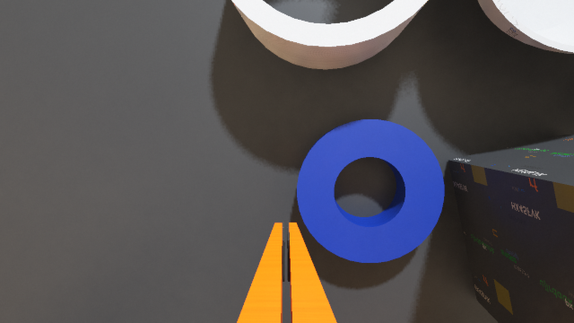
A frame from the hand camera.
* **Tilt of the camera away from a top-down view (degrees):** 7
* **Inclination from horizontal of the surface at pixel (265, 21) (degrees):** 1
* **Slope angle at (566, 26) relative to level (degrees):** 58
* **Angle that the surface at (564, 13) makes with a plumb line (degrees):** 90
